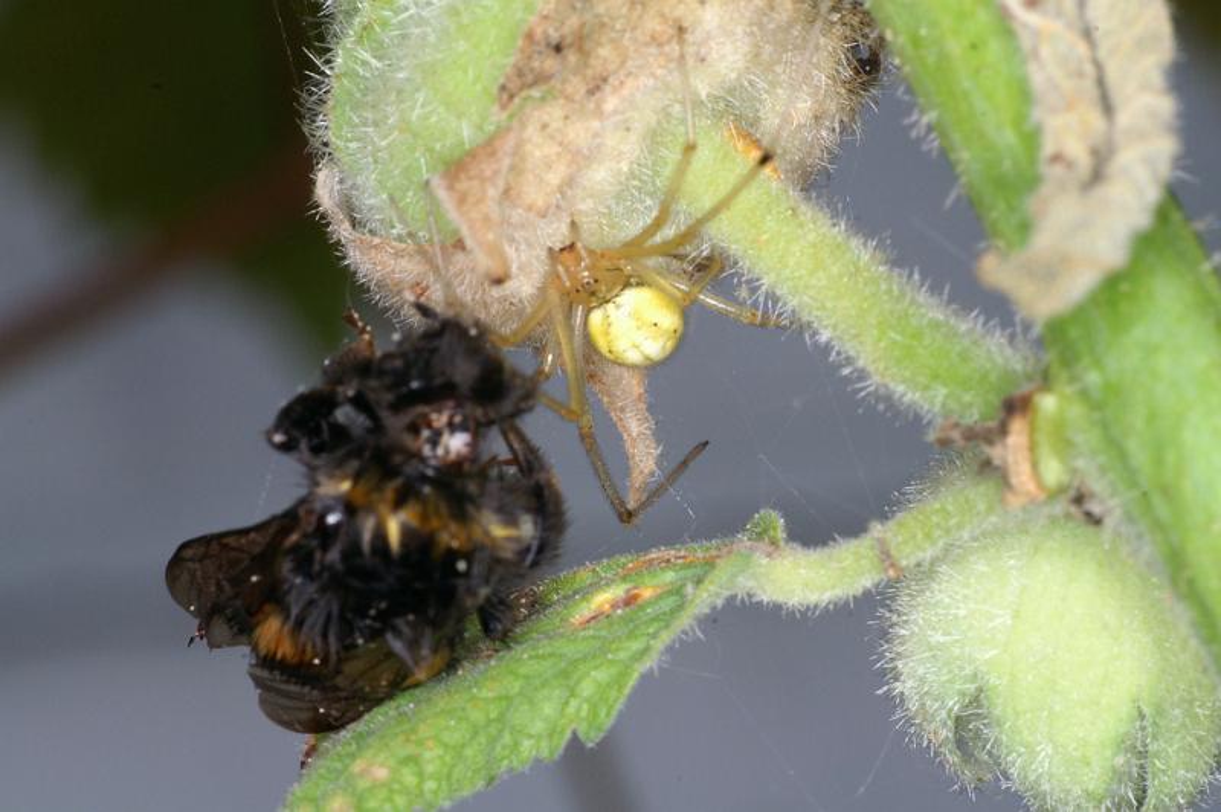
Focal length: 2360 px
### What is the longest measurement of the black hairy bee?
1.3 centimeters.

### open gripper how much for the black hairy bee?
0.9 centimeters.

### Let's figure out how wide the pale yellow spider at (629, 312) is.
0.8 centimeters.

